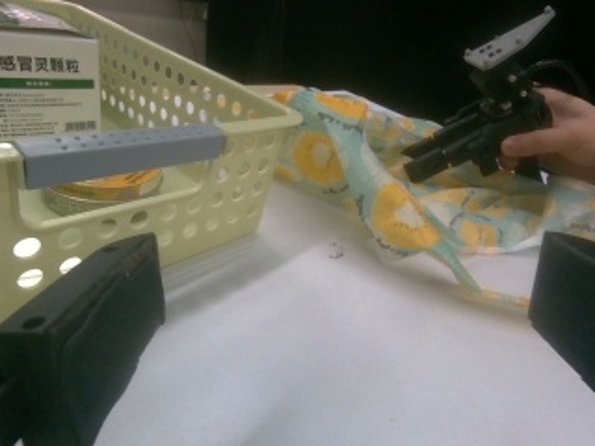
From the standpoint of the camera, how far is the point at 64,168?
0.443 ft

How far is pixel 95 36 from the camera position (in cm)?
34.8

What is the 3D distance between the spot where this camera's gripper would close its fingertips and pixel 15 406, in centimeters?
7.9

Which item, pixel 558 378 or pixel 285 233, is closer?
pixel 558 378

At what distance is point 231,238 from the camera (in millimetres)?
250

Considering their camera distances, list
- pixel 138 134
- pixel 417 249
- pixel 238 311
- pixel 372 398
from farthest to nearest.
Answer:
1. pixel 417 249
2. pixel 238 311
3. pixel 372 398
4. pixel 138 134

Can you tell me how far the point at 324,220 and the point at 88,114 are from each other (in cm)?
20.0

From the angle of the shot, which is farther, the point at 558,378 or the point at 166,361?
the point at 558,378

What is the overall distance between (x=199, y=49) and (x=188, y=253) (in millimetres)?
1525

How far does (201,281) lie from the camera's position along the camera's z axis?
0.716ft

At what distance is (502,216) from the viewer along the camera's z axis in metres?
0.352

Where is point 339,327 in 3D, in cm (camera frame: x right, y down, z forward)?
(2.2, 5.5, 21.1)

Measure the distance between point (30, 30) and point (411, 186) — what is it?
0.329 m

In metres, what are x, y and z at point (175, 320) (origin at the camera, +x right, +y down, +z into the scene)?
(-0.058, 0.046, 0.192)

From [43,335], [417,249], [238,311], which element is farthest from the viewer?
[417,249]

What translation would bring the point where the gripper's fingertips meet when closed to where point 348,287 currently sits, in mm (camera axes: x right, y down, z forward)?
(18, 31, 128)

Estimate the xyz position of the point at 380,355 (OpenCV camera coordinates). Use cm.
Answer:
(4.2, 6.7, 20.1)

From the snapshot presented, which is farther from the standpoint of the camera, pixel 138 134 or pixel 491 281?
pixel 491 281

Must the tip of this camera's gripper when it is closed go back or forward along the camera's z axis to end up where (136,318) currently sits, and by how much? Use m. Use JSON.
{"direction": "back", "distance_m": 0.034}

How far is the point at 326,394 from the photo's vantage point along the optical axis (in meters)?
0.175

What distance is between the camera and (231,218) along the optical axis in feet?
0.791

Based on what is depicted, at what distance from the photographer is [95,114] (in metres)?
0.319

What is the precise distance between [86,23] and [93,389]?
382mm

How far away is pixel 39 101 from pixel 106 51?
3.27 inches

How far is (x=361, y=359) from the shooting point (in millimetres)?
196

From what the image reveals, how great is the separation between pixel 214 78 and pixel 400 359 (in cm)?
20.6

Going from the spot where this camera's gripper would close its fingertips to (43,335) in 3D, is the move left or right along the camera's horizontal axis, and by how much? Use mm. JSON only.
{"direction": "left", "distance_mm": 47}
